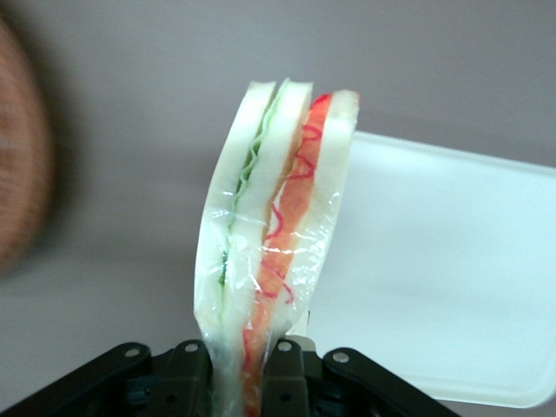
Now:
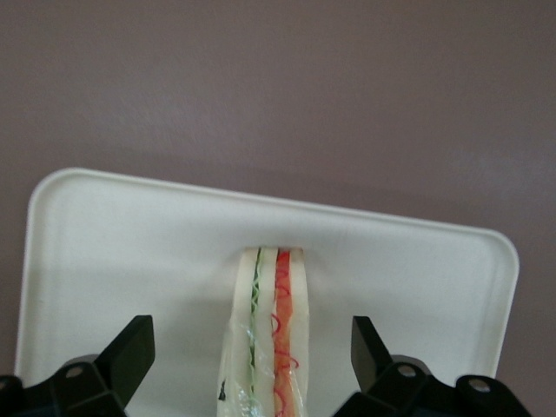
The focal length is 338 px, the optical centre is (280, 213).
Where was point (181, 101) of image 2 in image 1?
[367, 56]
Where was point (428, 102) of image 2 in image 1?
out of view
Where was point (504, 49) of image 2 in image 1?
out of view
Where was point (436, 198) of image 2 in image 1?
out of view
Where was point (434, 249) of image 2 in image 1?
out of view
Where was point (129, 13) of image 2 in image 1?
out of view
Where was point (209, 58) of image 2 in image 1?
[397, 14]
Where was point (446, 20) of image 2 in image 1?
out of view
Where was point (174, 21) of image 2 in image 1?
out of view
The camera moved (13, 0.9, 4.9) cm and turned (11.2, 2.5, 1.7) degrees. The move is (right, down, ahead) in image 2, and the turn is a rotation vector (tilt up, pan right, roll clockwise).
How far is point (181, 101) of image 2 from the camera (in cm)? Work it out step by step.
In image 1: (367, 56)
Lens distortion: small
Corrected for the turn = (367, 56) rotated by (-11.2, -2.5, -1.7) degrees = (343, 130)
Disparity in x = 343 - 181 = 162 px
Pixels from centre = 343 - 280 = 63 px
Depth = (focal length · move right - pixels from centre · move ahead) / disparity = (338 · 13 - 63 · 4.9) / 162 = (4394 - 308.7) / 162 = 4085.3 / 162 = 25.2 cm
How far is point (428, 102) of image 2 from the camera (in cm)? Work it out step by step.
In image 1: out of view, so can't triangulate
Estimated depth ≈ 26.5 cm
